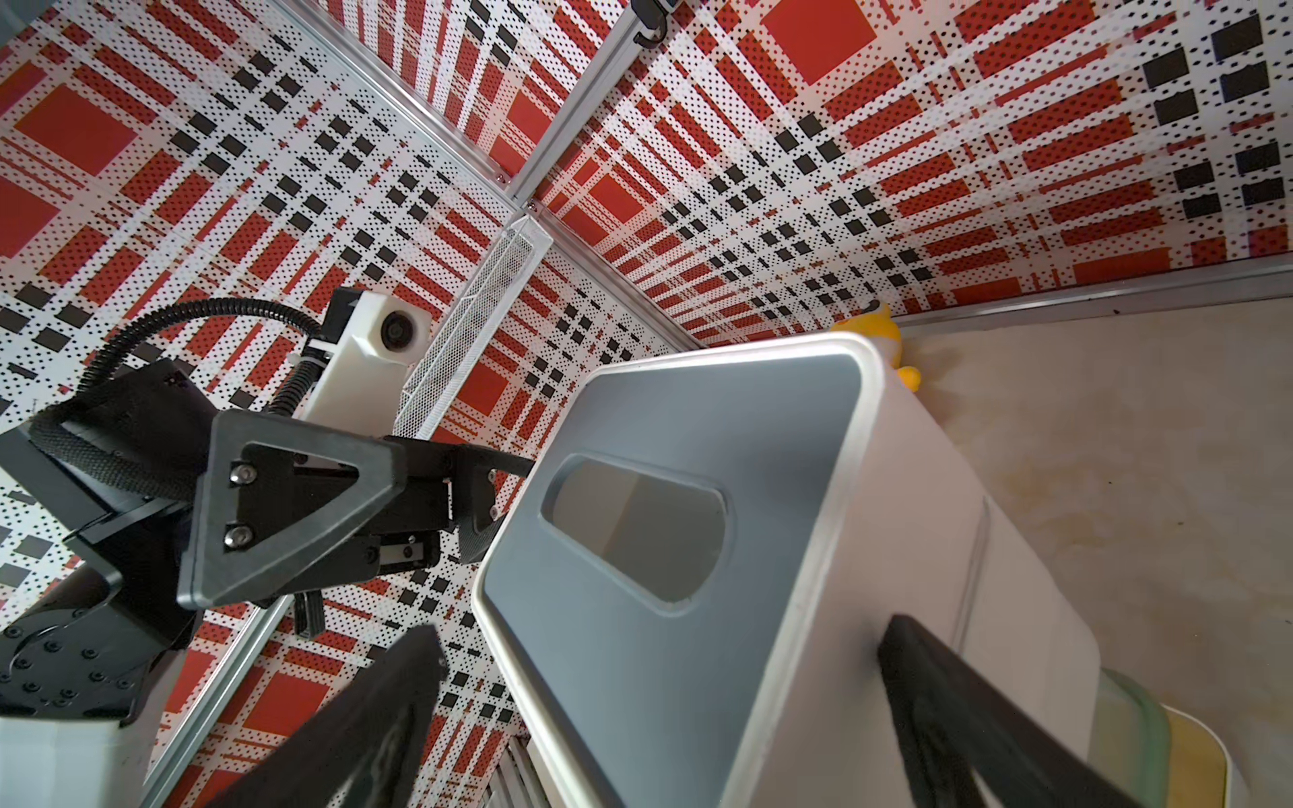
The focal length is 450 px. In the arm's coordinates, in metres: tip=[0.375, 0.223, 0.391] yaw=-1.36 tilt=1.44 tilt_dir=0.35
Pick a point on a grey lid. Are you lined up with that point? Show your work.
Grey lid: pixel (644, 671)
Where the gripper would land if lowered straight down: (686, 672)
Gap right in the picture ≈ -0.013 m
Gap up in the picture ≈ 0.004 m
Picture right, in the arm's axes = (cos(yaw), sin(yaw)) = (cos(-1.36), sin(-1.36)) = (0.209, -0.978)
Picture up, in the arm's axes = (-sin(yaw), cos(yaw)) = (0.978, 0.209)
Move = gap right * picture right + gap up * picture up = -0.013 * (0.209, -0.978) + 0.004 * (0.978, 0.209) = (0.001, 0.014) m
Goal = tip + move = (0.375, 0.223) + (0.001, 0.014) = (0.376, 0.237) m
Length of the move = sqrt(0.001^2 + 0.014^2) = 0.014 m
Lined up (within 0.02 m)? 0.014 < 0.02, so yes
